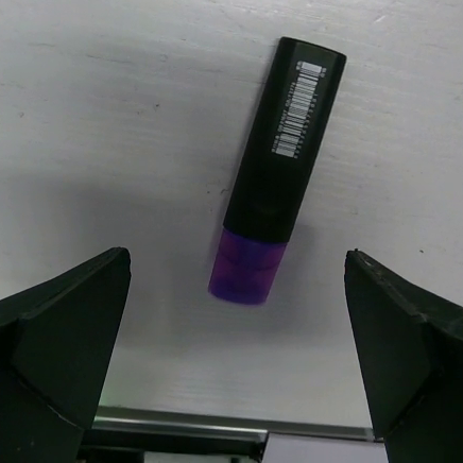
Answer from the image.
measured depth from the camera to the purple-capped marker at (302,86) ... 14.1 centimetres
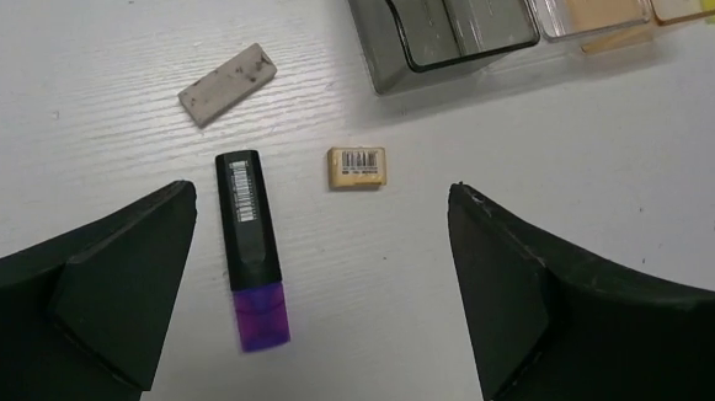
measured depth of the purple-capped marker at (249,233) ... 25.4 centimetres
